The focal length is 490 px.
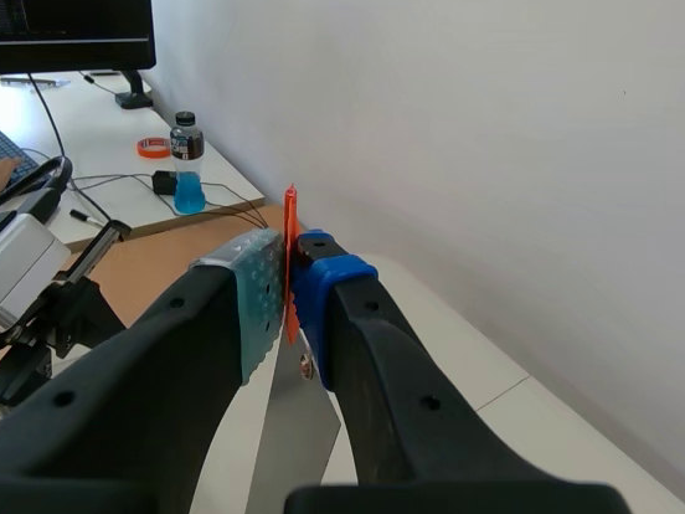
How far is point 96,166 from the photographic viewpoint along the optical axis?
47.21 inches

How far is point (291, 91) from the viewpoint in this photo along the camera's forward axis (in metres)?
1.011

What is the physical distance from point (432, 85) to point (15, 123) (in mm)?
1233

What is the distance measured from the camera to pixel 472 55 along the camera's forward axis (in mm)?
648

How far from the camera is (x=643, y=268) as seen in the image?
0.551 m

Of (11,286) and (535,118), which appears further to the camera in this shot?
(535,118)

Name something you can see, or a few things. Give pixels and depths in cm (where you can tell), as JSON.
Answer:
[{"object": "thin orange handle", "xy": [291, 219]}, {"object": "plate", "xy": [293, 452]}, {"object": "bottle", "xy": [189, 165], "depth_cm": 104.5}, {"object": "monitor", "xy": [41, 6], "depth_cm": 113.5}]

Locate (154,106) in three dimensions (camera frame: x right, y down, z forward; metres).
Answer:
(-0.638, -0.512, 1.614)

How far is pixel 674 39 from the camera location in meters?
0.465

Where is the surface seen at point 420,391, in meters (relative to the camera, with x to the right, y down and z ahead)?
(0.011, 0.019, 0.068)

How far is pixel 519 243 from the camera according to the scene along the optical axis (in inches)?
26.63

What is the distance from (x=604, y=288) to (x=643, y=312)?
0.048 metres

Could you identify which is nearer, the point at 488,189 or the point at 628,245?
the point at 628,245

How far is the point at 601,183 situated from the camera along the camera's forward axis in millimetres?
562

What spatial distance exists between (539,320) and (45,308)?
2.018 feet

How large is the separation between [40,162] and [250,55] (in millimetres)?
587

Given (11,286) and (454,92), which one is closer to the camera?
(11,286)

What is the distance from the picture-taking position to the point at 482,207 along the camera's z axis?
2.333 ft
